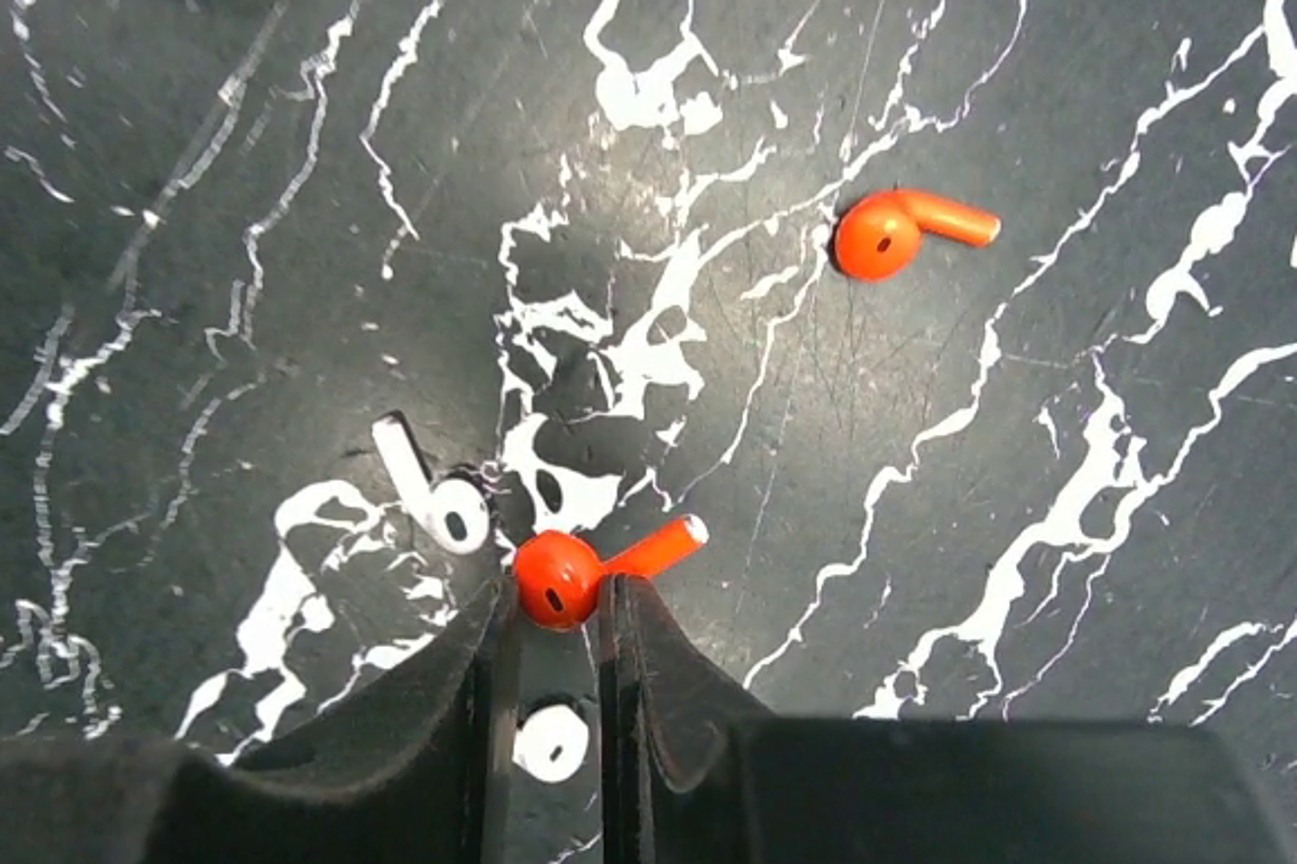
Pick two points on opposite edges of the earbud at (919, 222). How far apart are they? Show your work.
Real span ~ 2.8 cm
Endpoints: (836, 251), (970, 206)
Span in pixels = sqrt((970 - 836)**2 + (251 - 206)**2) = 141 px
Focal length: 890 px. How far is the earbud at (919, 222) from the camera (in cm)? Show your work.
Depth = focal length * real span / span in pixels = 890 * 2.8 / 141 = 17.7 cm
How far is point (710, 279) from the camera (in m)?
0.181
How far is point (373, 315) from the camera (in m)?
0.181
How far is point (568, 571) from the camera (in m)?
0.140
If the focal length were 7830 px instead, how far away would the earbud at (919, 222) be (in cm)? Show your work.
Depth = focal length * real span / span in pixels = 7830 * 2.8 / 141 = 155.5 cm
